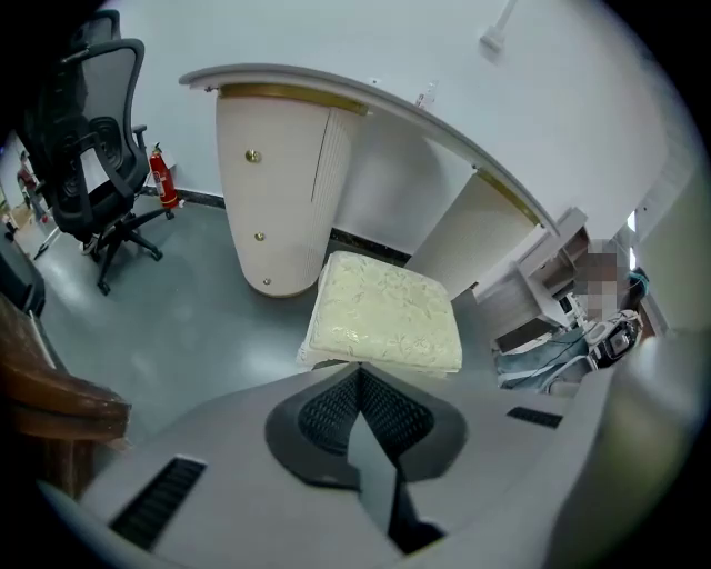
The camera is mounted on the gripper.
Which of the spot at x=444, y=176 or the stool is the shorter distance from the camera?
The nearer one is the stool.
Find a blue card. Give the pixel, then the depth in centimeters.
This photo doesn't show any blue card.
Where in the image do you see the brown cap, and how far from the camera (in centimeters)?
No brown cap in view, so I can't say.
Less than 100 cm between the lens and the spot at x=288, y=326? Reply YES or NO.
YES.
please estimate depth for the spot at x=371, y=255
Its depth is about 100.3 cm.
